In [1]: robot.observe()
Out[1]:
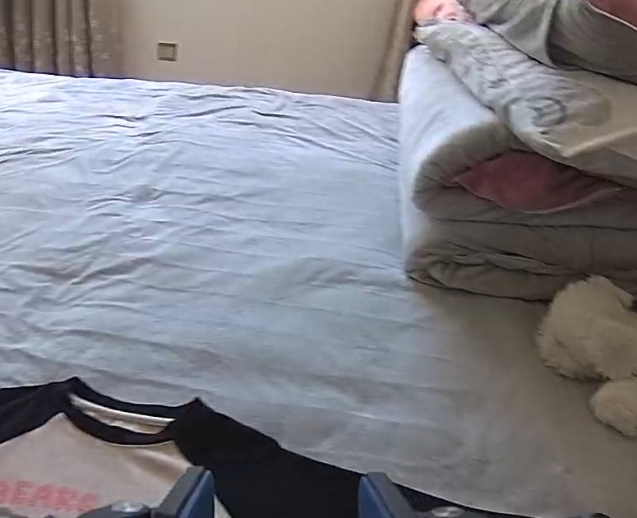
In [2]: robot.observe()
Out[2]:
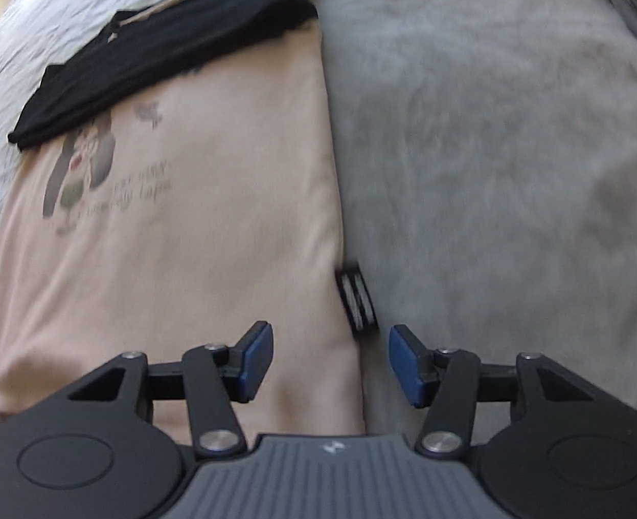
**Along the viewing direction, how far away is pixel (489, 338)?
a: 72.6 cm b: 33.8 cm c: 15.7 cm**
c

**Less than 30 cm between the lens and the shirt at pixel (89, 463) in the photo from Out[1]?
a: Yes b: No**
b

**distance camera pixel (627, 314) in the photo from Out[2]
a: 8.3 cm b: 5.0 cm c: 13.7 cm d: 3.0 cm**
c

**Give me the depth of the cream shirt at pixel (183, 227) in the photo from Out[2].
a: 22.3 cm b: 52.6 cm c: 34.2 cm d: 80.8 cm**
a

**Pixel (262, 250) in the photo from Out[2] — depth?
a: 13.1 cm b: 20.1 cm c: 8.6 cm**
b

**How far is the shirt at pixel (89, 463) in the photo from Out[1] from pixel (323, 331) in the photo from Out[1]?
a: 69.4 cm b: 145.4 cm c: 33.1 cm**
c

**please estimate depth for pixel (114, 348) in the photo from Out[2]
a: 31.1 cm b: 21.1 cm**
b

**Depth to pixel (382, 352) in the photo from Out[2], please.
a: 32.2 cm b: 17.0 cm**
b

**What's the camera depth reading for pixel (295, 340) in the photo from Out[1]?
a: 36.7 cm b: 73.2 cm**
b

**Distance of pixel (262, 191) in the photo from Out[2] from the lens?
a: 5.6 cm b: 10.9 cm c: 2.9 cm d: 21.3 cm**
d

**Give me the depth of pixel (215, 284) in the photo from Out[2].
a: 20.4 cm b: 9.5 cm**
a

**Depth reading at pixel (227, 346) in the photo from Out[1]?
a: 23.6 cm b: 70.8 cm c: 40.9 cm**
b

